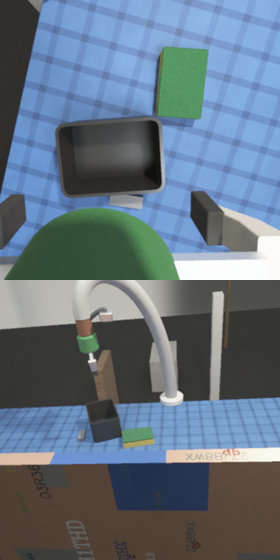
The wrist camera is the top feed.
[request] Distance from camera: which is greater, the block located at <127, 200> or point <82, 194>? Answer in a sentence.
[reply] It would be the block located at <127, 200>.
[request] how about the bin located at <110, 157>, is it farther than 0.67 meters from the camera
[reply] no
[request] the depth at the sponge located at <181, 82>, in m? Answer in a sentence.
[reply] The sponge located at <181, 82> sits about 0.356 meters away.
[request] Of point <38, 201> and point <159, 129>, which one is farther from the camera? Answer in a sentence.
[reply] Point <38, 201> is further.
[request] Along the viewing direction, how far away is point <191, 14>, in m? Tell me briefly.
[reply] About 0.372 meters.
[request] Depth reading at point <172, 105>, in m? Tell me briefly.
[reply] Estimated at 0.360 meters.
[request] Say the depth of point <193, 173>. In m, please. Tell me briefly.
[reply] Close to 0.404 meters.
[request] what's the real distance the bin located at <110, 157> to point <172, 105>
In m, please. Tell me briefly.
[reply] Close to 0.128 meters.
